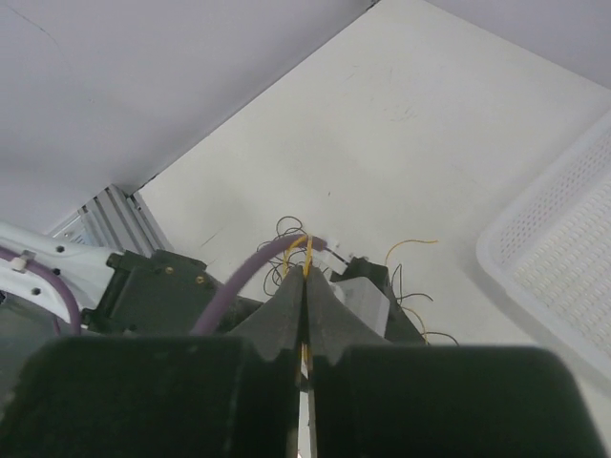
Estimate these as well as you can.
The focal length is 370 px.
The z-distance from the camera to pixel x=446, y=109 is 64 cm.
Going straight from pixel x=49, y=214 to pixel x=176, y=38 covers 43 cm.
Pixel x=223, y=108 appears at a camera distance of 81 cm.
The distance between the lens and pixel x=49, y=135 is 64 cm.
